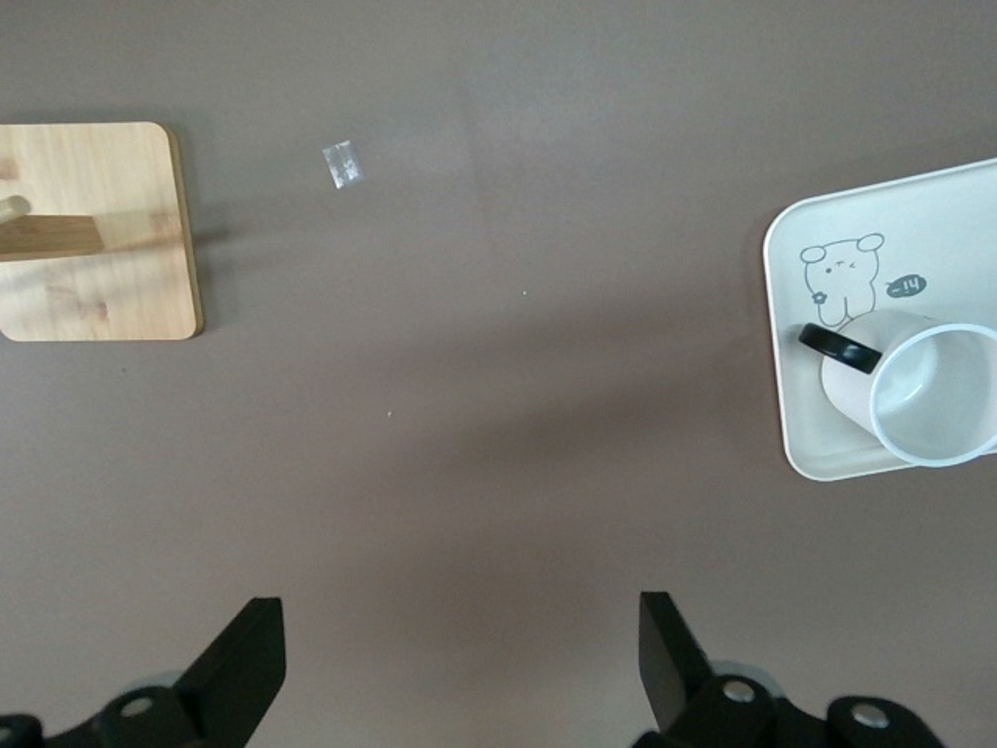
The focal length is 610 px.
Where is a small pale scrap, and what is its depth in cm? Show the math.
Location: (340, 155)
Edge pixels: (336, 145), (350, 183)
Size in the image = √((350 − 336)² + (183 − 145)²) = 40 px
Actual size ≈ 2.8 cm
Distance = focal length × actual size / size in the image = 610 × 2.8 / 40 = 42.7 cm
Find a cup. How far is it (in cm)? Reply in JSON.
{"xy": [908, 374], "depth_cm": 45.2}
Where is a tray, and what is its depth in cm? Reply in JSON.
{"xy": [908, 242], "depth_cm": 43.3}
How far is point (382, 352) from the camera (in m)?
0.476
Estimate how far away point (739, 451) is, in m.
0.482
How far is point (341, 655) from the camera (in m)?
0.552
